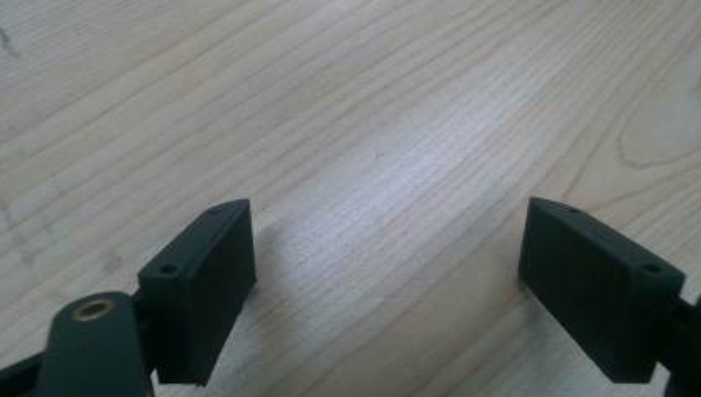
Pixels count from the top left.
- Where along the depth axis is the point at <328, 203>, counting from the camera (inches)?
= 4.6
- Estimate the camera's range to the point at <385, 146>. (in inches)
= 4.9
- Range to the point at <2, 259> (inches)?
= 4.4
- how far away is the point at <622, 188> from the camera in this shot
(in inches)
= 4.6
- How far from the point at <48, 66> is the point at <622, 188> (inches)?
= 8.1
